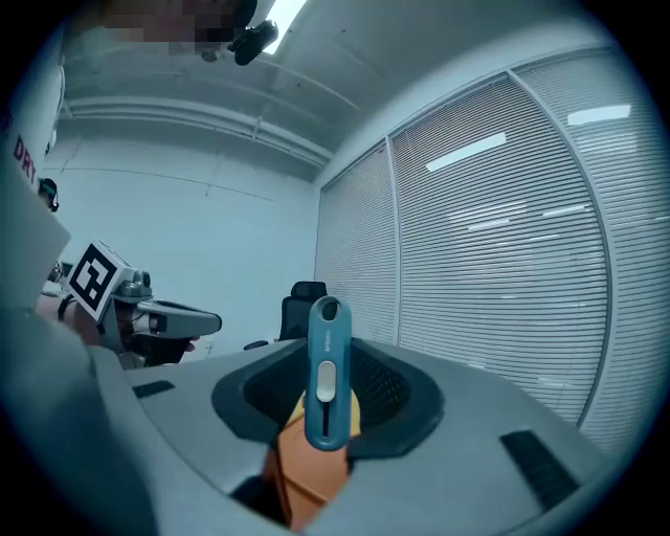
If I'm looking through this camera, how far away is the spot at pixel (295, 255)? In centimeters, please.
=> The spot at pixel (295, 255) sits about 202.6 centimeters away.
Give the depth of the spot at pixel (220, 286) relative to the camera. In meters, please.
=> Close to 1.507 meters.
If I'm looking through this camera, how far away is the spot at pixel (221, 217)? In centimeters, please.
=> Maybe 155.1 centimeters.
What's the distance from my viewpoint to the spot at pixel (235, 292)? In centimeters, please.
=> 158.8 centimeters from the camera.
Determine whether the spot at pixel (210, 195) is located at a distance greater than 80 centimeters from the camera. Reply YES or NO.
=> YES
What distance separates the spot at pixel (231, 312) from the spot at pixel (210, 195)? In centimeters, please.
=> That's roughly 138.3 centimeters.
